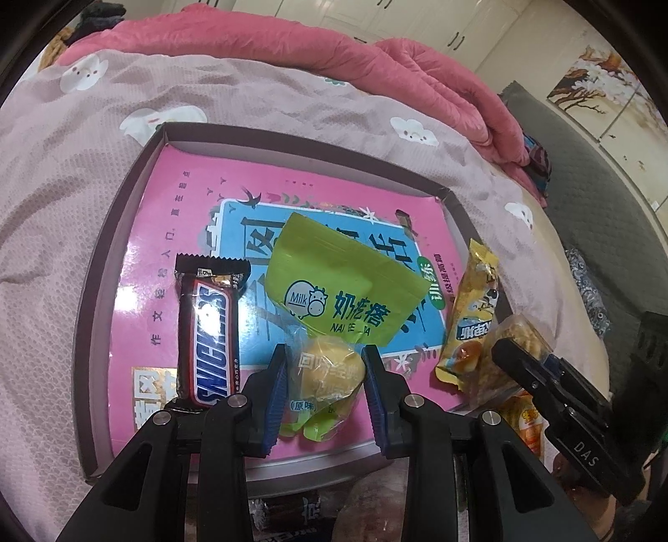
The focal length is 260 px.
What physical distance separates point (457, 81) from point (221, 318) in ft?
3.225

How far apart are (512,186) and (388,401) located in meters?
0.626

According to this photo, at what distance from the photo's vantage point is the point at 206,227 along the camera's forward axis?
0.478 ft

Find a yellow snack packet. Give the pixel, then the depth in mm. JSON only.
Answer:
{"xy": [471, 316], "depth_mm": 159}

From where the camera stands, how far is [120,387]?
84 millimetres

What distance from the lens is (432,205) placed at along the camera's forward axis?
0.259 m

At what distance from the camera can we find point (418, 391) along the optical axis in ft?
0.492

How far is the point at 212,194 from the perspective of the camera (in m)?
0.158

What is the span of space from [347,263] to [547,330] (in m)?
0.381

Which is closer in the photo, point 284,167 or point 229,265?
point 229,265

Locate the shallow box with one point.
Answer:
(96,267)

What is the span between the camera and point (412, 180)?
244mm

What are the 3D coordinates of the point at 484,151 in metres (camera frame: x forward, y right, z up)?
(0.754, 0.592, 0.511)

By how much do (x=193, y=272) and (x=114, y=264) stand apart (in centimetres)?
4.8

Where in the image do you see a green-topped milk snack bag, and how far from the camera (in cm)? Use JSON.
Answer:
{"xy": [334, 329], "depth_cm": 10.6}

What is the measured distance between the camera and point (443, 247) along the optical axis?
0.237 meters

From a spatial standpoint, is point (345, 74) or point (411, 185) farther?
point (345, 74)

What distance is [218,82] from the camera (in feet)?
0.744

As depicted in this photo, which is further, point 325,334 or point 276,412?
point 325,334

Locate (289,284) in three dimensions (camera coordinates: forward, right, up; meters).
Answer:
(0.089, -0.013, 0.000)
